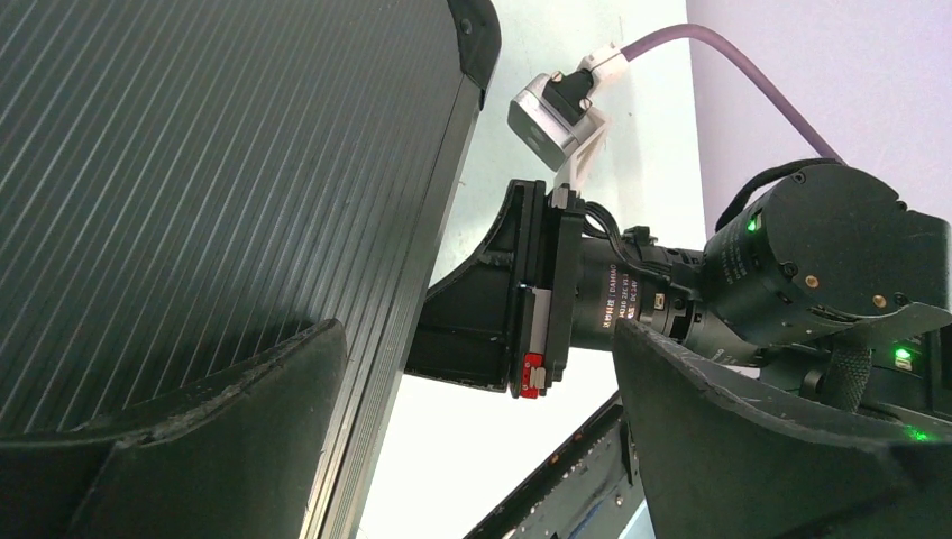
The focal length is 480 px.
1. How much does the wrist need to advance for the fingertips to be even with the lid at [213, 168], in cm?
1.7 cm
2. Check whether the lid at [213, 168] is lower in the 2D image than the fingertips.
No
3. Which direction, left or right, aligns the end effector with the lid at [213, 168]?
Left
